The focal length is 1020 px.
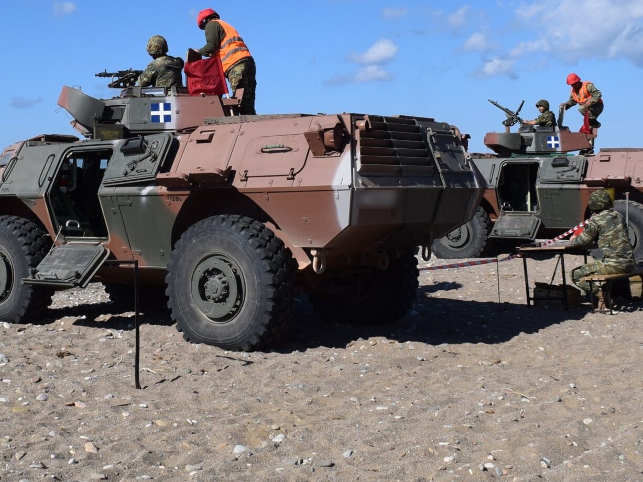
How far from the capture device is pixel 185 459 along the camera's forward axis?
5.34 m

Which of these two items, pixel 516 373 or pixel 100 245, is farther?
pixel 100 245

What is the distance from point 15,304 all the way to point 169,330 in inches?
66.1

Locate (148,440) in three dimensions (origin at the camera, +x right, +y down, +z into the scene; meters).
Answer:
(-0.97, 1.13, 5.67)

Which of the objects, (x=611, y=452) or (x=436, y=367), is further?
(x=436, y=367)

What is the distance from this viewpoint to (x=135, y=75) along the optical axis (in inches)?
436

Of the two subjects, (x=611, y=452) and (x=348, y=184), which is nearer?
(x=611, y=452)

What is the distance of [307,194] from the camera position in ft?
26.2

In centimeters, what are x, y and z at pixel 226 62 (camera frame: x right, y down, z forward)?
(-95, -179, 1008)

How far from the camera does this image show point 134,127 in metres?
9.55

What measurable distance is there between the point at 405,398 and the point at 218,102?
156 inches

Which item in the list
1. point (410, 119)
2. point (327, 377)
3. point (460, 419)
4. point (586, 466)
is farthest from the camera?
point (410, 119)

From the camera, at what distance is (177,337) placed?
9.02m

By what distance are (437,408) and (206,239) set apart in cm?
276

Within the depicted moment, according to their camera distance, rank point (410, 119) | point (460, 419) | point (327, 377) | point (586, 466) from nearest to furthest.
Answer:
point (586, 466), point (460, 419), point (327, 377), point (410, 119)

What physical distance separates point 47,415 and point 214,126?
350 cm

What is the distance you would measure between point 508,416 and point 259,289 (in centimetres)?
252

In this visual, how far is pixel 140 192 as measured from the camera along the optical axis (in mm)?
8887

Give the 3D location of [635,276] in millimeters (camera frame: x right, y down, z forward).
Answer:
(3207, 364, 11030)

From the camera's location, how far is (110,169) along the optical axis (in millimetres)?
9347

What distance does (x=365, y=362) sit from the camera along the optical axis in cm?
807

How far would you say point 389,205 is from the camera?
319 inches

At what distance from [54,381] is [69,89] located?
407 cm
